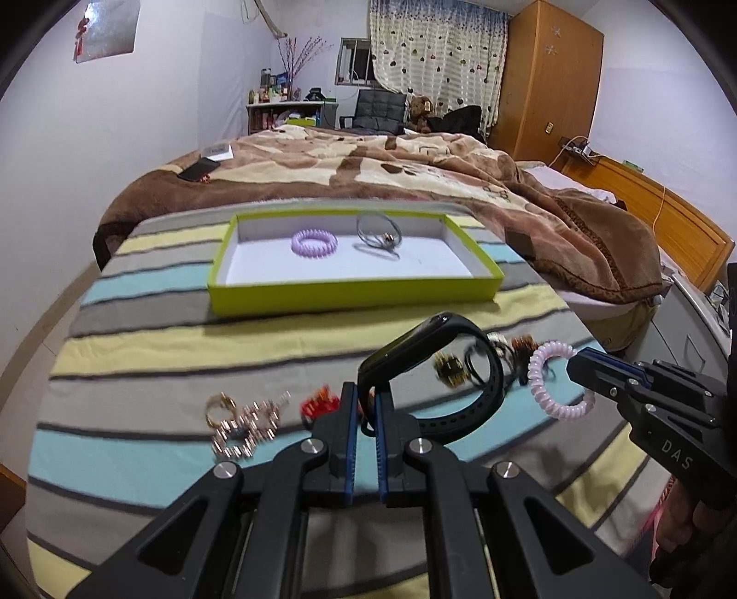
Is the spot at pixel 411,352 or the spot at pixel 557,472 the nearer one?
Options: the spot at pixel 411,352 | the spot at pixel 557,472

the spot at pixel 411,352

Given the spot at pixel 436,404 and the spot at pixel 422,220, return the one closer to the camera.
Options: the spot at pixel 422,220 | the spot at pixel 436,404

the spot at pixel 436,404

what is distance of the spot at pixel 413,527 to the camera
Options: 121 millimetres | 932 millimetres | 471 millimetres | 239 millimetres

121 millimetres

I'd like to know how much farther the spot at pixel 158,197 is than the spot at pixel 494,416 from where the camera is.
Options: 184 millimetres | 366 millimetres | 93 millimetres

366 millimetres

Distance from the spot at pixel 411,352 to the spot at pixel 436,404?
Options: 96 millimetres | 142 millimetres | 210 millimetres | 311 millimetres

96 millimetres

How far is the spot at pixel 413,527 located from the spot at pixel 158,197?
Options: 826 millimetres | 1636 millimetres

826 millimetres

Please compute the straight-line distance between the spot at pixel 557,472 and the spot at pixel 494,416.
Options: 68 millimetres | 18 millimetres | 43 millimetres | 28 millimetres

68 millimetres

